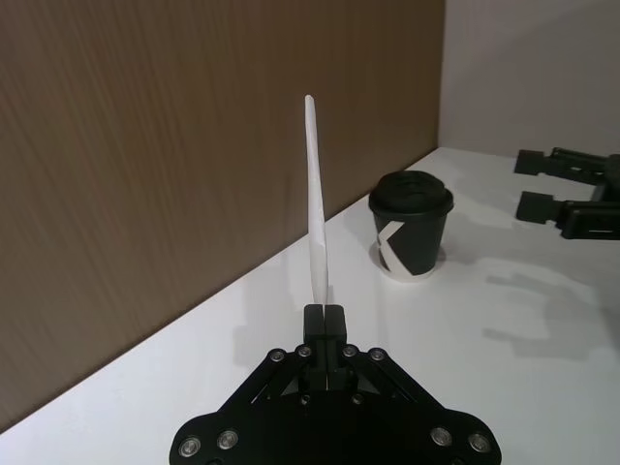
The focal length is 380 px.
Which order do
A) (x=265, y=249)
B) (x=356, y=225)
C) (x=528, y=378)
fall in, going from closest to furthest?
(x=528, y=378)
(x=265, y=249)
(x=356, y=225)

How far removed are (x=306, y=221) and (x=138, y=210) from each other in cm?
25.2

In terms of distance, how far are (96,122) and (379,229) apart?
0.941 feet

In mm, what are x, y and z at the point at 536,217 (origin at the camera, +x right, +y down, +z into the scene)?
(145, -11, 241)

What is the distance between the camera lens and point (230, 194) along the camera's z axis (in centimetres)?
43.8

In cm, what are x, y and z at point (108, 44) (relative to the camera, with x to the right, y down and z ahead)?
(-16.0, -15.2, 30.1)

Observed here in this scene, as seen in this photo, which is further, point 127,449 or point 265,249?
point 265,249

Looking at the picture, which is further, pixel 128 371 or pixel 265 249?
pixel 265 249

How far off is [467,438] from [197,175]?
0.354 m

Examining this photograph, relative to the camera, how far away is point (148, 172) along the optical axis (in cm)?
35.8

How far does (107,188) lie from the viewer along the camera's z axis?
13.11 inches

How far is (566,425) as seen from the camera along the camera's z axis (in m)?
0.287

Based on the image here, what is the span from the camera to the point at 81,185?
317 millimetres

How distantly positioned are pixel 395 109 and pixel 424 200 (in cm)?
31.7

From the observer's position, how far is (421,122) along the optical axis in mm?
734

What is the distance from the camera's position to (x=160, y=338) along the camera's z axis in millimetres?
404

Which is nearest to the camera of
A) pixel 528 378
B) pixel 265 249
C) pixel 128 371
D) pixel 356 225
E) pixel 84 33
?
pixel 84 33

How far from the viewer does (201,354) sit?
38.1 centimetres

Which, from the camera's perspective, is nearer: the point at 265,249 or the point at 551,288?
the point at 551,288

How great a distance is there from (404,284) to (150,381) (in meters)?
0.286

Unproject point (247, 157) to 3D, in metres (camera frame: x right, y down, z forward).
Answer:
(-0.071, -0.089, 0.442)

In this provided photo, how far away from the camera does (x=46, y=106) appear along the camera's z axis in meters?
0.283

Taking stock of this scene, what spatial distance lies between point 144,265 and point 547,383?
383mm
